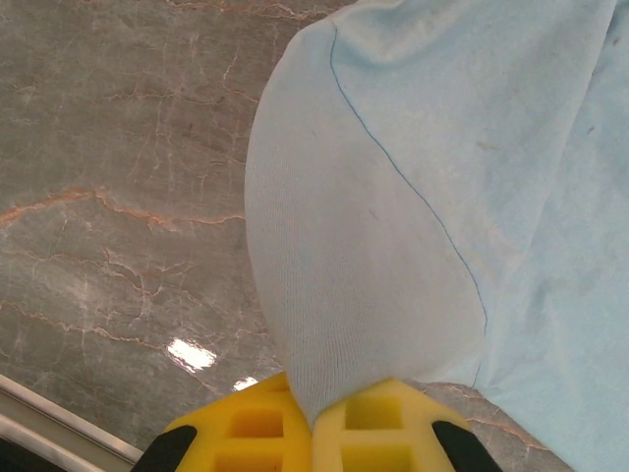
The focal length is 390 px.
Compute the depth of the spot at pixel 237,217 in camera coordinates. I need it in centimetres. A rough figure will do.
Maybe 22 centimetres.

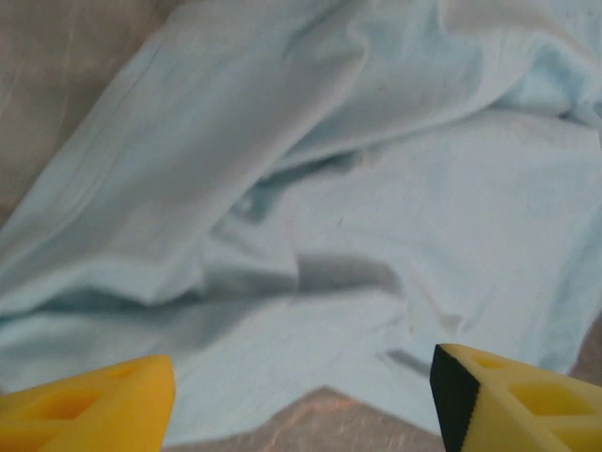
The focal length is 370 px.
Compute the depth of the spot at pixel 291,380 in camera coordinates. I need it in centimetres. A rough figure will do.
Maybe 25 centimetres.

